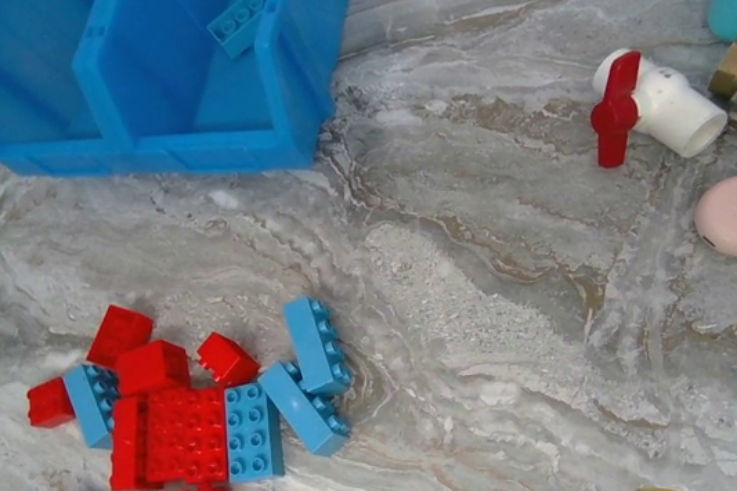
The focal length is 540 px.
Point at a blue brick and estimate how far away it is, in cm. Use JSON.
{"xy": [250, 415], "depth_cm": 36.2}
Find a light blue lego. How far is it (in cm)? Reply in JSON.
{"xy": [310, 415], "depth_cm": 33.8}
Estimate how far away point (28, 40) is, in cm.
49.3
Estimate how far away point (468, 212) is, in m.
0.38
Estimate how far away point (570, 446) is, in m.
0.32
